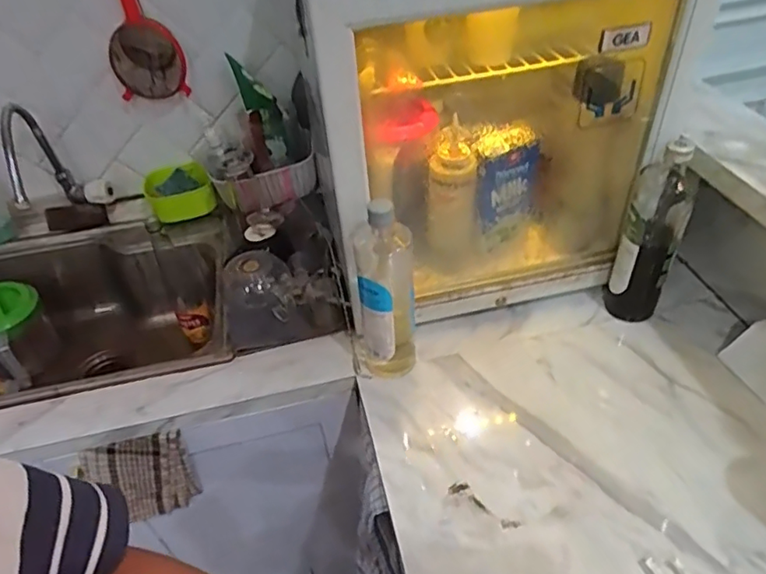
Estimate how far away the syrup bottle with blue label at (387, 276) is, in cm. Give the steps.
Opposite edges: (377, 198), (396, 376)
Real size ≈ 23.2 cm
Size in pixels = √((396 - 377)² + (376 - 198)²) = 179 px
Focal length ≈ 560 px
Distance = focal length · real size / size in pixels = 560 · 23.2 / 179 = 72.6 cm
